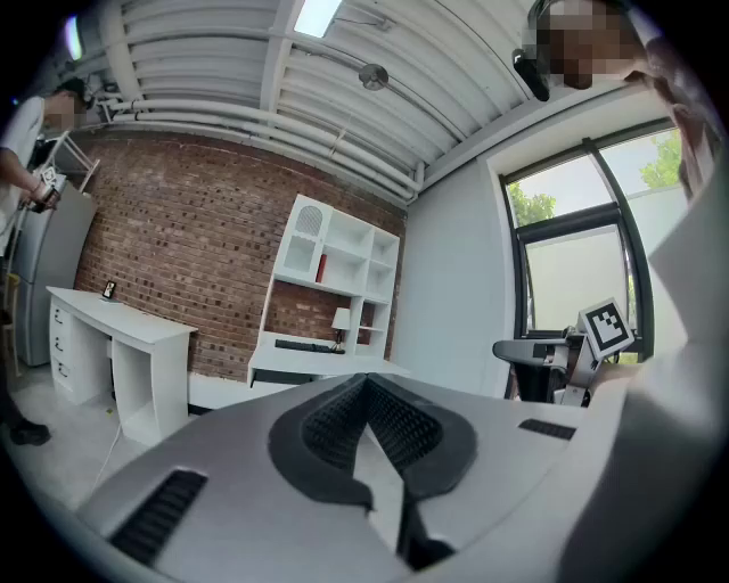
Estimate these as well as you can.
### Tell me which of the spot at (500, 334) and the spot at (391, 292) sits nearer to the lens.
the spot at (500, 334)

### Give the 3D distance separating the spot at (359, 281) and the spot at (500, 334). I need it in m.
That's roughly 1.15 m.

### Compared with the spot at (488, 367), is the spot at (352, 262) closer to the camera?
no

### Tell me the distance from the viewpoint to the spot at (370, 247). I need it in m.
I'd say 1.48 m.

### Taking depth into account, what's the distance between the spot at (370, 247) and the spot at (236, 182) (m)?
Roughly 1.40 m.

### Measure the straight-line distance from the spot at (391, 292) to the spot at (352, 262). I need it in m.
The distance is about 0.45 m.

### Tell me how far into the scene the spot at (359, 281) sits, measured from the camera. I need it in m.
About 1.48 m.

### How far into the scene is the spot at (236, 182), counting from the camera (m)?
It's about 1.21 m away.

